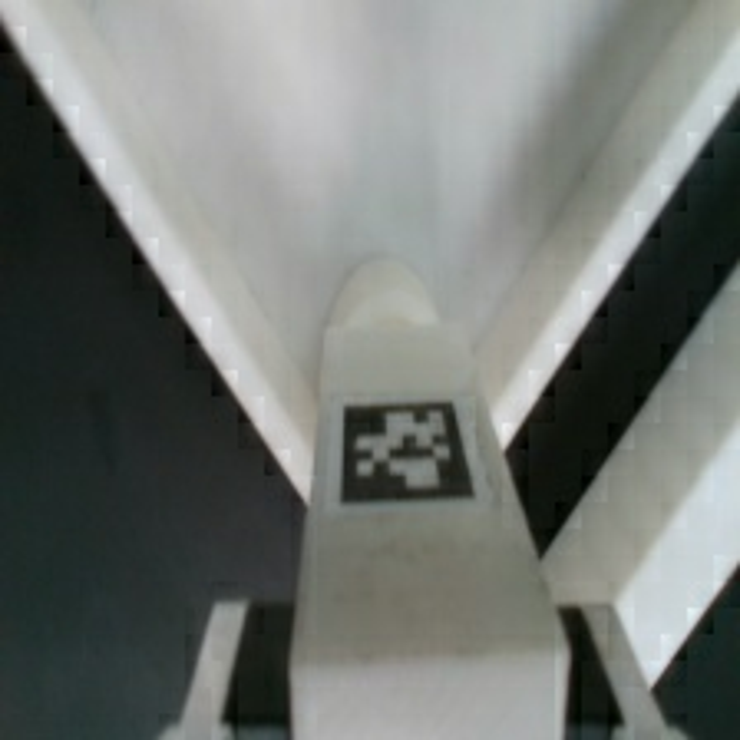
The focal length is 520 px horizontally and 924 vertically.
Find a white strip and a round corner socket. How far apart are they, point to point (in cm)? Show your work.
White strip: pixel (695, 80), depth ≈ 12.5 cm
Round corner socket: pixel (381, 292), depth ≈ 14.2 cm
Difference in the image plane ≈ 7.9 cm
Depth difference = 14.2 - 12.5 = 1.7 cm
Distance = √(difference in the image plane² + depth difference²) = √(7.9² + 1.7²) = 8.1 cm
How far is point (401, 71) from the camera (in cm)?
14.1
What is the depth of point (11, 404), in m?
0.150
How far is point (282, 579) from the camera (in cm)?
16.5
